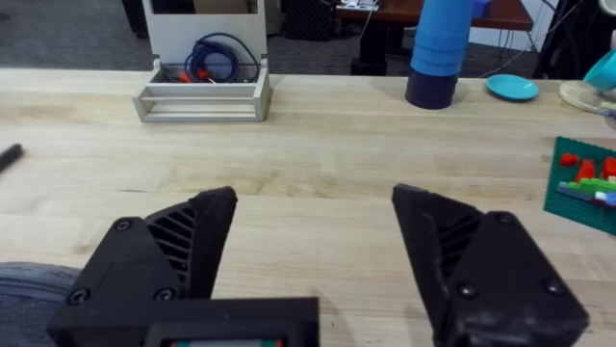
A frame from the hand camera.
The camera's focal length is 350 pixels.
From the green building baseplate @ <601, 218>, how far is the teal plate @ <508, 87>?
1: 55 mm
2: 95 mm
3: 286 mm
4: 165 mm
3
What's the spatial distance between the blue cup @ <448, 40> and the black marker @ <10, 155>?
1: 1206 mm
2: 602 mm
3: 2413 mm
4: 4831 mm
2
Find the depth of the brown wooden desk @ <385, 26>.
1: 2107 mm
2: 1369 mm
2
